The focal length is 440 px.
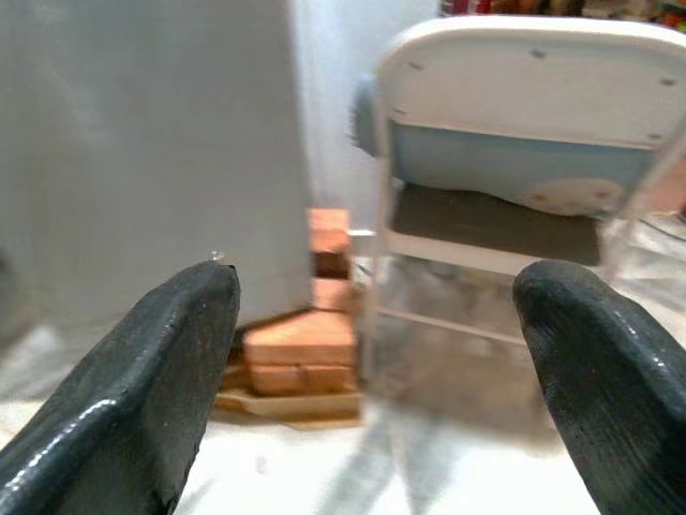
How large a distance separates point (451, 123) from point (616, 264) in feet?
1.144

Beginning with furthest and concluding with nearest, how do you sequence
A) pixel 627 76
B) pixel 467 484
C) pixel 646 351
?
pixel 467 484 > pixel 627 76 > pixel 646 351

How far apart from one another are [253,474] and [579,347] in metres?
0.872

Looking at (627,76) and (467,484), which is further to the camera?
(467,484)

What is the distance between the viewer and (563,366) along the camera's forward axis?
0.266 ft

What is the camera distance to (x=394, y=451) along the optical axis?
2.780 feet

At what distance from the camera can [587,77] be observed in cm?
47.6

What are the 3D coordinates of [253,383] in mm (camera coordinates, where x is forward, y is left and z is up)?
(886, 181, -263)

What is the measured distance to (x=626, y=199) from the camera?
0.656 meters

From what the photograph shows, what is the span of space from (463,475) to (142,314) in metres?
0.880

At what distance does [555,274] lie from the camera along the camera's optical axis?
88 millimetres

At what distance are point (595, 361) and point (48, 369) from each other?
1222 mm

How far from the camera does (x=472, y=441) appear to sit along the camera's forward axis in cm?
85.4

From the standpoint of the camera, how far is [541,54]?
1.527ft

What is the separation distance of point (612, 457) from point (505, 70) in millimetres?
511

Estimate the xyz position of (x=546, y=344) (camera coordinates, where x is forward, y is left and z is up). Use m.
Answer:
(0.088, -0.041, -0.018)

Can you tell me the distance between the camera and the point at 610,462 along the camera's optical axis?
69 mm

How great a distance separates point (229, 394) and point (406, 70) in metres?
0.706

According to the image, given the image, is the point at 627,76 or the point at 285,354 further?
the point at 285,354

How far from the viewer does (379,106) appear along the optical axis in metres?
0.613

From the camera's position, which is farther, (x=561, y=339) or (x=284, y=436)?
(x=284, y=436)

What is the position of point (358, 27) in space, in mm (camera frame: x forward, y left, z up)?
(928, -33, 481)

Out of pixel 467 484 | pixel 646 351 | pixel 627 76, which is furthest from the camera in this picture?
pixel 467 484
